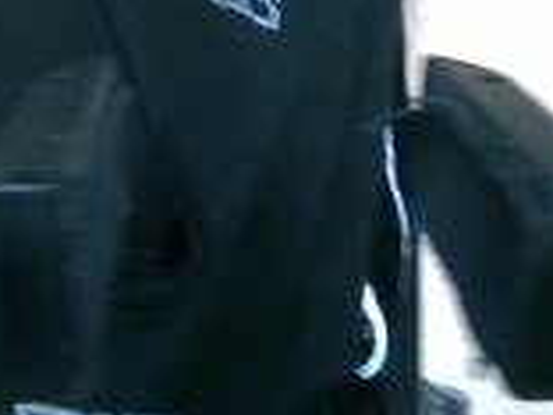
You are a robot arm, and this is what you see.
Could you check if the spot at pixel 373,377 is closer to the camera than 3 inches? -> No
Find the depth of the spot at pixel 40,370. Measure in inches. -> Around 3.2 inches.
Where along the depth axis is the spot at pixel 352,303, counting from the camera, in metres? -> 0.135 metres.
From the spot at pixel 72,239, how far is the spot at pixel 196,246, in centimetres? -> The distance is about 5.5 centimetres.
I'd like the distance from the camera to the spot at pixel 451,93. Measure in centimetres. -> Depth: 9.9 centimetres.
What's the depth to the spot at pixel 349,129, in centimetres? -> I'd say 14.7 centimetres.
